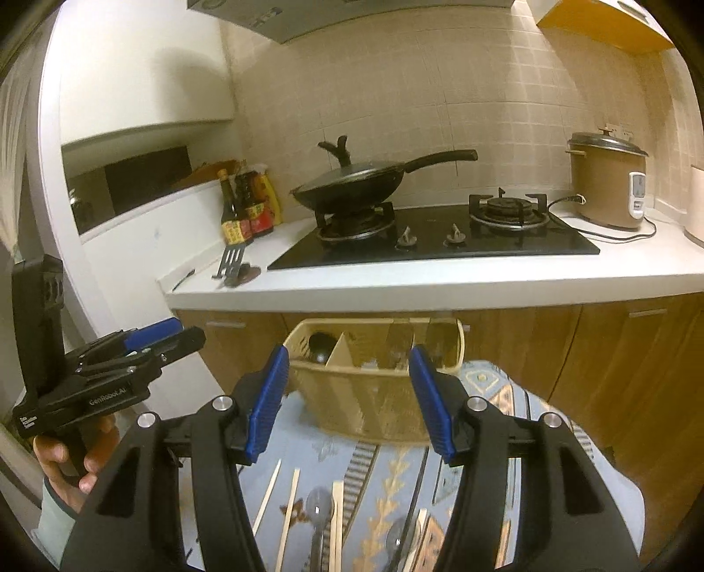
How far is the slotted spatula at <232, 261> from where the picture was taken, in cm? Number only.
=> 55.0
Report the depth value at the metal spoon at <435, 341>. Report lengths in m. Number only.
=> 0.265
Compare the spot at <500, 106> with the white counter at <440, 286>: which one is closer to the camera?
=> white counter at <440, 286>
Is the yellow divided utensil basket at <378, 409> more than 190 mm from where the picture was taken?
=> Yes
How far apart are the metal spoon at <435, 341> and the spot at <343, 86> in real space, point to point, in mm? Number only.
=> 913
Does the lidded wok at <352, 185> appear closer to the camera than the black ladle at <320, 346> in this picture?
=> No
